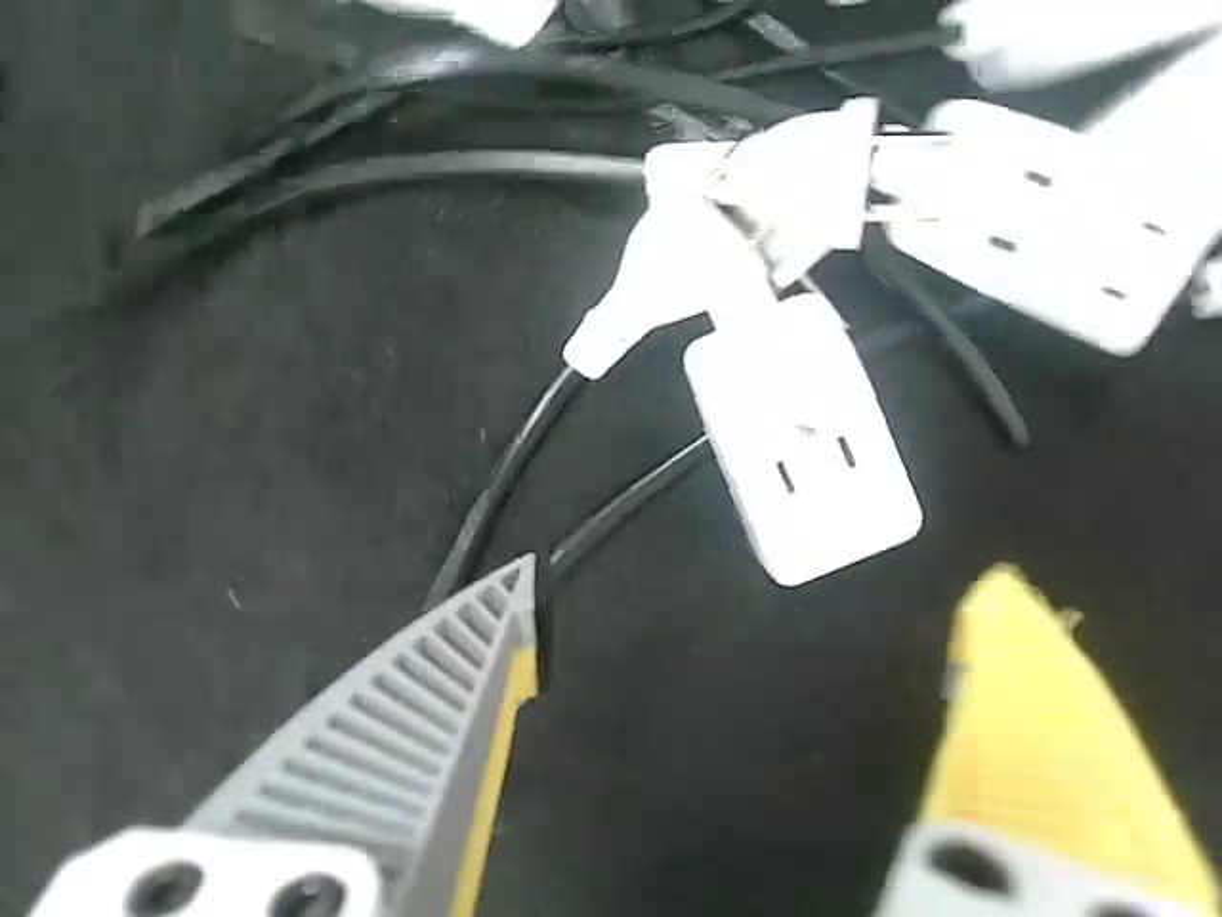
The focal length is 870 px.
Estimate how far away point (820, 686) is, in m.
0.20
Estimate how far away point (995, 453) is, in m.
0.20
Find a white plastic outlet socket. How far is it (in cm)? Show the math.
Position in the image: (1083, 239)
Edge pixels: (923, 157), (1186, 281)
Size in pixels = √((1186 − 923)² + (281 − 157)²) = 291 px
True size ≈ 5.6 cm
Depth = focal length × true size ÷ size in pixels = 870 × 5.6 ÷ 291 = 16.7 cm
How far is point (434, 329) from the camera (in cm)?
17.7
